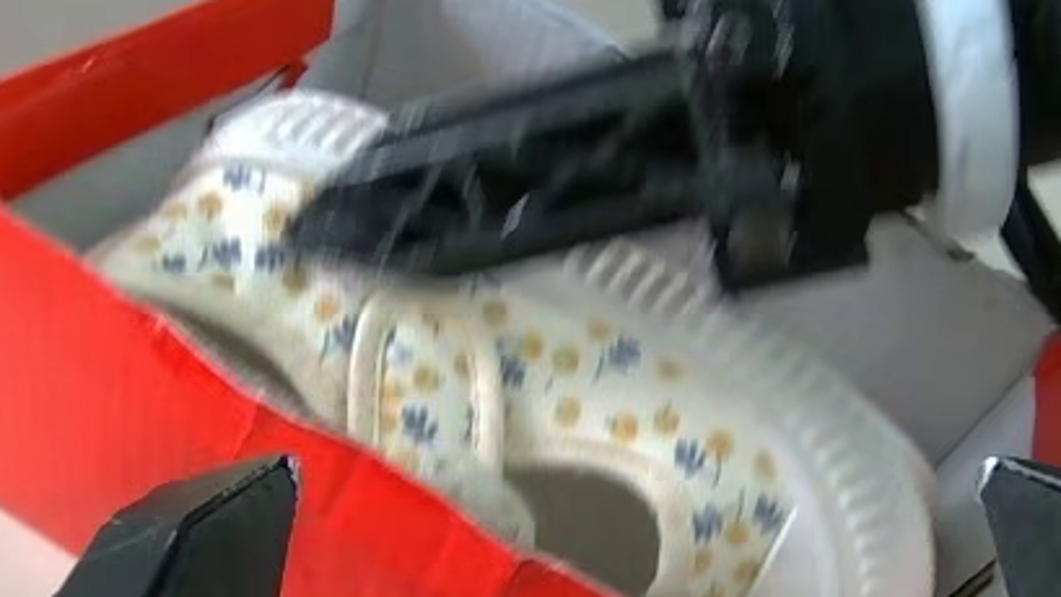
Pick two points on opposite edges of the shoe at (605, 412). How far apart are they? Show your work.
Physical size ≈ 15.6 cm
Edge pixels: (181, 177), (930, 593)
Apparent size = √((930 - 181)² + (593 - 177)²) = 857 px
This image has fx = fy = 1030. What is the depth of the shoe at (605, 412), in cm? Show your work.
Depth = focal length × physical size / apparent size = 1030 × 15.6 / 857 = 18.7 cm
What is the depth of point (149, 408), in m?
0.155
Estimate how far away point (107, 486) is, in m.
0.176
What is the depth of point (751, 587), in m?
0.176
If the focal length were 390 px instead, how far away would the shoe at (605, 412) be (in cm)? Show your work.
Depth = focal length × physical size / apparent size = 390 × 15.6 / 857 = 7.1 cm
